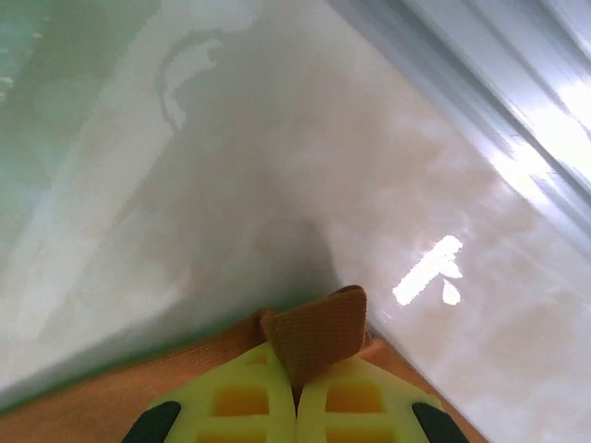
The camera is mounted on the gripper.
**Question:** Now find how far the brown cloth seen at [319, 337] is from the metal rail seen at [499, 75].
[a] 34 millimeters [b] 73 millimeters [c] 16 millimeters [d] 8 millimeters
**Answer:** b

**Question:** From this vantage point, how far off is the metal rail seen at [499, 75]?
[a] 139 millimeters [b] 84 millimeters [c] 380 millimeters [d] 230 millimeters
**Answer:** b

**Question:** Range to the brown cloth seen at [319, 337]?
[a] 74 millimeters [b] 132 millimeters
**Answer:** a

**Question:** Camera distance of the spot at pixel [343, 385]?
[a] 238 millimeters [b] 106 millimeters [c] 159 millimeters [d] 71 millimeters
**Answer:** d

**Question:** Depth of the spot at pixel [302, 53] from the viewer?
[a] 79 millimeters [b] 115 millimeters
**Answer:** a

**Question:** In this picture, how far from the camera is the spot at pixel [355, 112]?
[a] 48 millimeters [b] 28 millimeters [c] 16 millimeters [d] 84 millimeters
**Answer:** d

